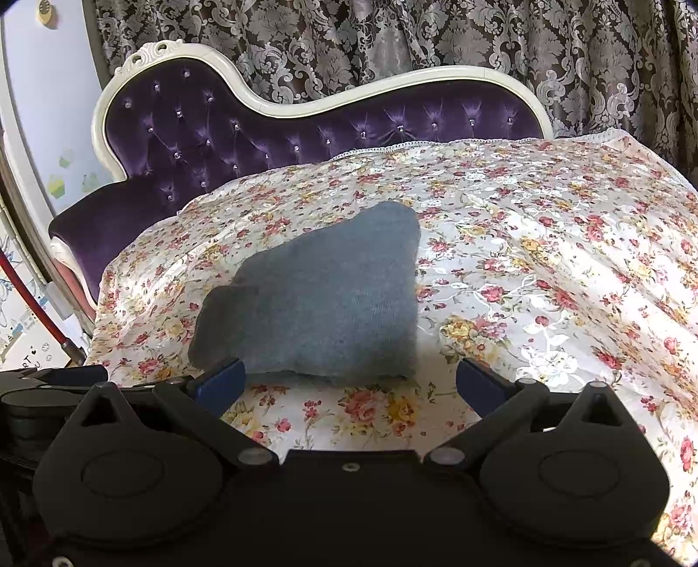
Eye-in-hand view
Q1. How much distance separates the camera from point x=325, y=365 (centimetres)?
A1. Approximately 21.6 centimetres.

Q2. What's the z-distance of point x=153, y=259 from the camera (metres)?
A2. Somewhere near 0.544 metres.

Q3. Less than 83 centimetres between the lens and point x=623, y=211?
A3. Yes.

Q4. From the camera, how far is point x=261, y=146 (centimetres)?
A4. Its depth is about 80.0 centimetres.

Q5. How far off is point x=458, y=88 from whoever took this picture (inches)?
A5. Maybe 25.3 inches.

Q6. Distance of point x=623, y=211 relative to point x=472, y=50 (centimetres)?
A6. Around 54.3 centimetres.

